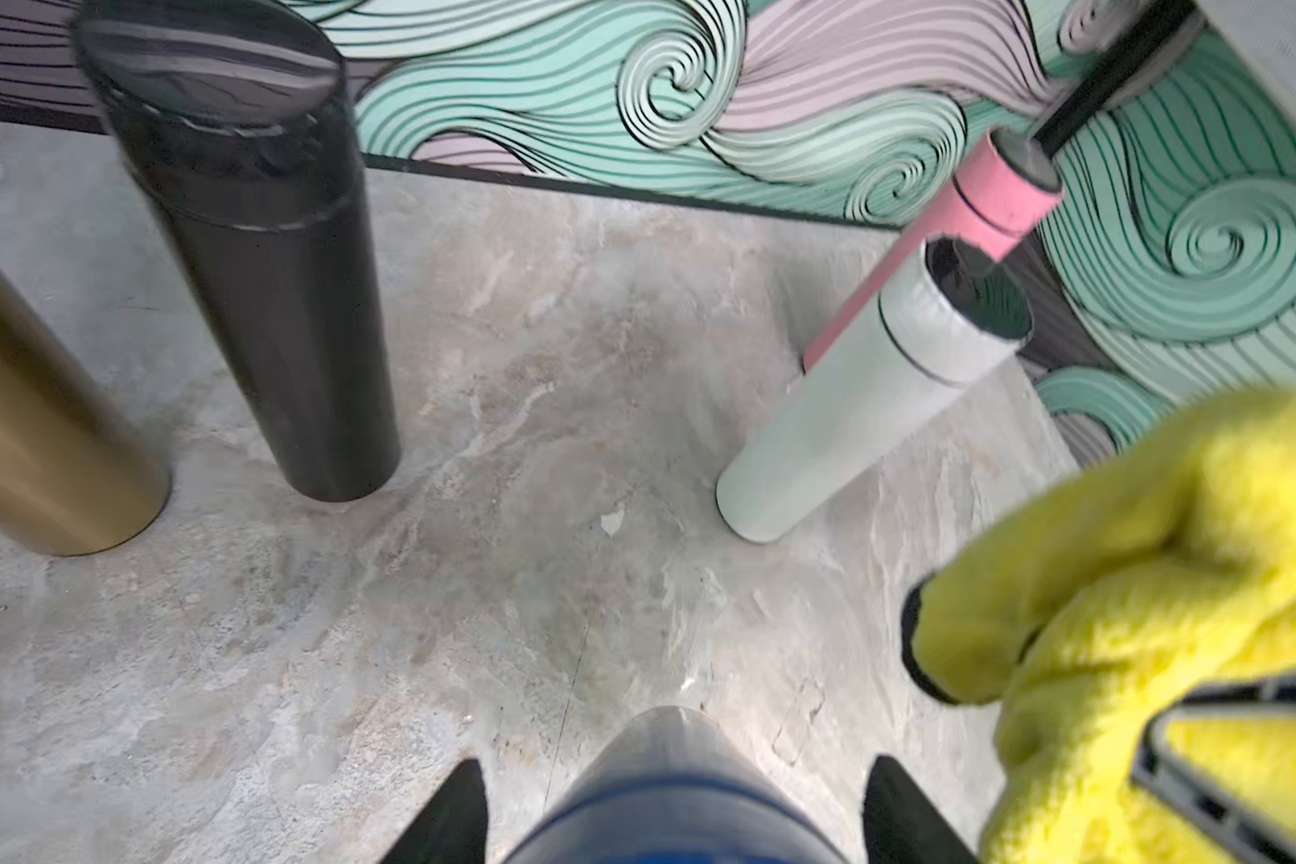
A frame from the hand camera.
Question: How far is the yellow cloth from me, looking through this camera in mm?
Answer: Approximately 106 millimetres.

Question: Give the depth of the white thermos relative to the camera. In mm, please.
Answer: Approximately 276 millimetres.

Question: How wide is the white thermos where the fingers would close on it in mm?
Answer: Approximately 61 millimetres.

